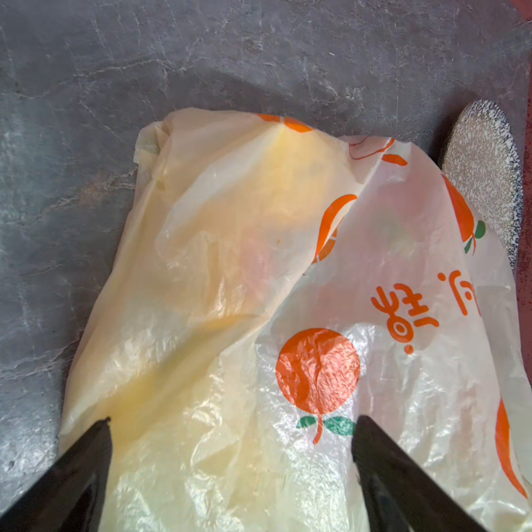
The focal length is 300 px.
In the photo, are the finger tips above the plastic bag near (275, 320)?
no
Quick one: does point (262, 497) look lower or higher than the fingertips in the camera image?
lower
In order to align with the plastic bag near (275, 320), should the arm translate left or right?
right
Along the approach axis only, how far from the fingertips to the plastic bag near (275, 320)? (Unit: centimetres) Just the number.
5.7
